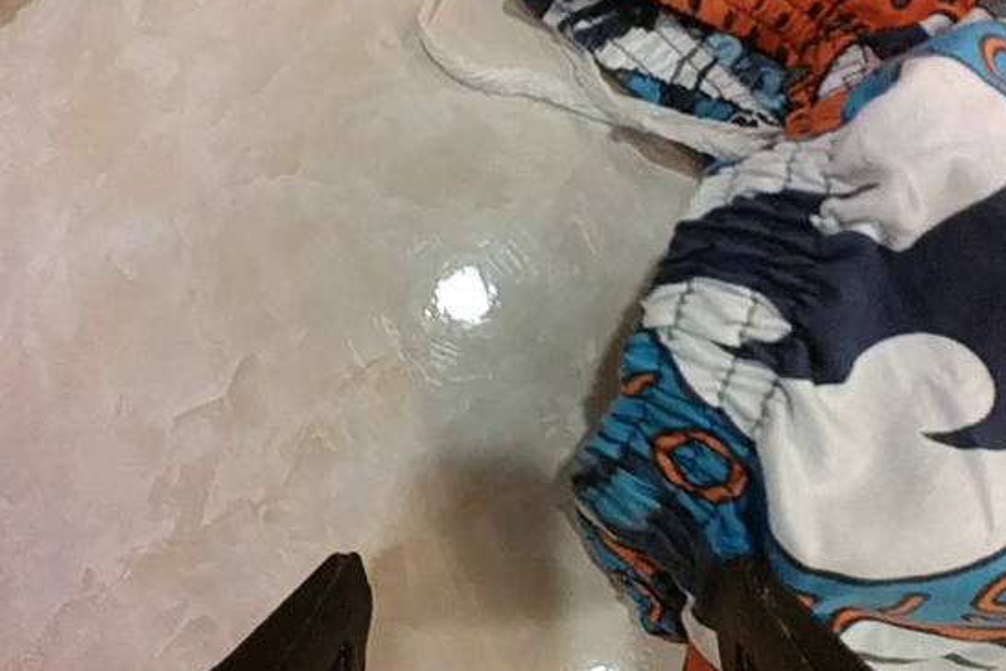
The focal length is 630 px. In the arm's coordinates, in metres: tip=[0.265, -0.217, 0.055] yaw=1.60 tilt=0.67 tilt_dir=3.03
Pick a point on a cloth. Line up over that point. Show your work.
Cloth: pixel (879, 395)
Going straight down, the gripper lands at: (518, 531)
Gap right in the image ≈ 0.053 m
Gap up in the image ≈ 0.031 m
Image right, in the arm's axes = (cos(yaw), sin(yaw)) = (cos(1.60), sin(1.60)) = (-0.029, 1.000)
Image up, in the arm's axes = (-sin(yaw), cos(yaw)) = (-1.000, -0.029)
Move = gap right · image right + gap up · image up = 0.053 · (-0.029, 1.000) + 0.031 · (-1.000, -0.029) = (-0.033, 0.052) m
Goal = tip + move = (0.265, -0.217) + (-0.033, 0.052) = (0.232, -0.165) m
Distance to move = √((-0.033)² + 0.052²) = 0.062 m
Already lined up (within 0.02 m)? 0.062 ≥ 0.02, so no
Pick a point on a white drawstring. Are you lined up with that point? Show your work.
White drawstring: pixel (588, 96)
Going straight down, the gripper lands at: (518, 531)
Gap right in the image ≈ 0.017 m
Gap up in the image ≈ 0.115 m
Image right, in the arm's axes = (cos(yaw), sin(yaw)) = (cos(1.60), sin(1.60)) = (-0.029, 1.000)
Image up, in the arm's axes = (-sin(yaw), cos(yaw)) = (-1.000, -0.029)
Move = gap right · image right + gap up · image up = 0.017 · (-0.029, 1.000) + 0.115 · (-1.000, -0.029) = (-0.115, 0.014) m
Goal = tip + move = (0.265, -0.217) + (-0.115, 0.014) = (0.150, -0.203) m
Distance to move = √((-0.115)² + 0.014²) = 0.116 m
Lined up (within 0.02 m)? 0.116 ≥ 0.02, so no
